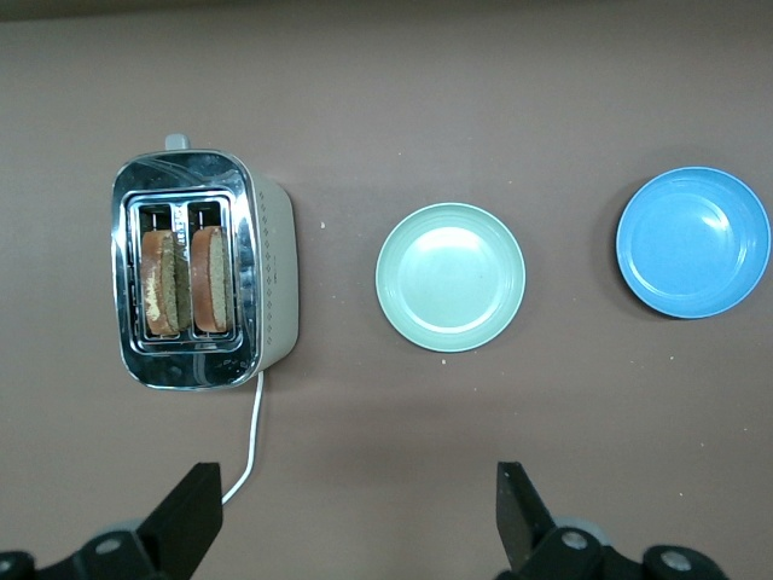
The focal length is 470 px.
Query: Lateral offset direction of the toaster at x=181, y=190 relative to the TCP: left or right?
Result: left
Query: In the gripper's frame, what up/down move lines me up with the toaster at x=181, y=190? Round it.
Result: up by 14 cm
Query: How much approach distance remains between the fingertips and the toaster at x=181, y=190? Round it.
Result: 32 cm
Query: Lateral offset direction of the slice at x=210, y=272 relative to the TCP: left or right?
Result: left
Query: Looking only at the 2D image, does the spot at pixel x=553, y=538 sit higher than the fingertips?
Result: no
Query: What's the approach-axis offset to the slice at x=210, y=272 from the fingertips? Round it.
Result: 28 cm
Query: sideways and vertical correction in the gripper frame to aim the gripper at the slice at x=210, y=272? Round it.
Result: left by 16 cm; up by 6 cm
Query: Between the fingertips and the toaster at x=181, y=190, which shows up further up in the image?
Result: the toaster at x=181, y=190
